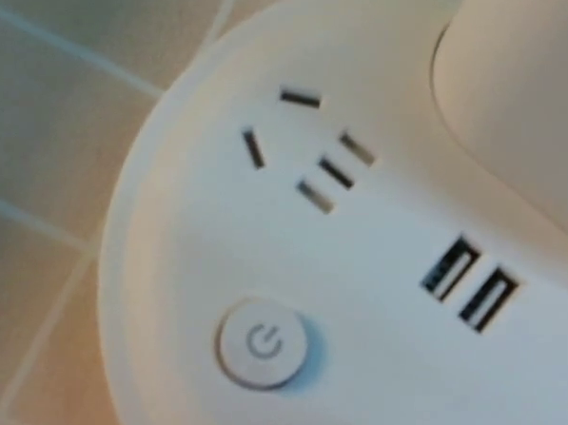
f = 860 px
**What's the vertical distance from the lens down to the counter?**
17.4 centimeters

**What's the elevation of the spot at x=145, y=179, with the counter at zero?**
2.5 centimeters

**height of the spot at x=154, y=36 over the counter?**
0.0 centimeters

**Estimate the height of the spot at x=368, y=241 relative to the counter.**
2.8 centimeters

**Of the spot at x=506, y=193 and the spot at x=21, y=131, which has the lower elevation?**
the spot at x=21, y=131

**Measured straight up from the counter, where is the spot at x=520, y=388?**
2.8 centimeters

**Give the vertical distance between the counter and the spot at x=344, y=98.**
2.8 centimeters

